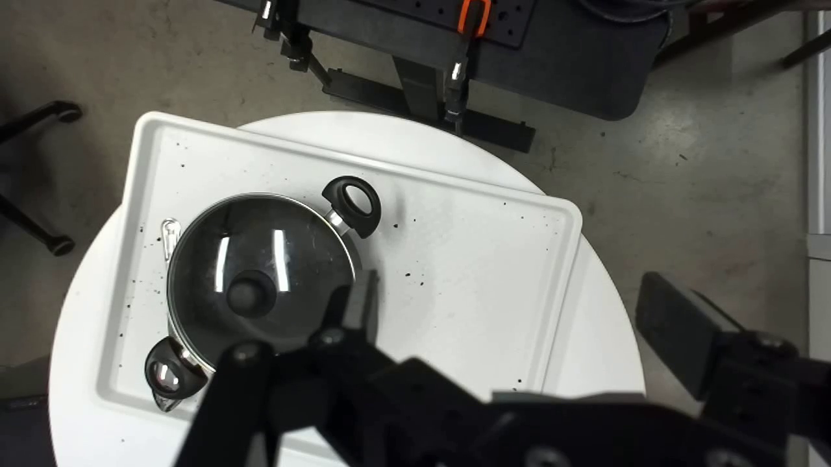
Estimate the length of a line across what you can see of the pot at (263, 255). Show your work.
Real size ≈ 32.0 cm
Opposite edges: (168, 315), (380, 212)
Apparent size = √((380 − 168)² + (315 − 212)²) = 236 px
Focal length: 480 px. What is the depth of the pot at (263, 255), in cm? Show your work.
Distance = focal length × real size ÷ apparent size = 480 × 32.0 ÷ 236 = 65.1 cm
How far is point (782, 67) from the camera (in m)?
1.51
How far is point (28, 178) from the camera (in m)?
1.72
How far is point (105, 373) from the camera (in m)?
0.77
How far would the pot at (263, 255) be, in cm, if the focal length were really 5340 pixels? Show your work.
Distance = focal length × real size ÷ apparent size = 5340 × 32.0 ÷ 236 = 724.1 cm
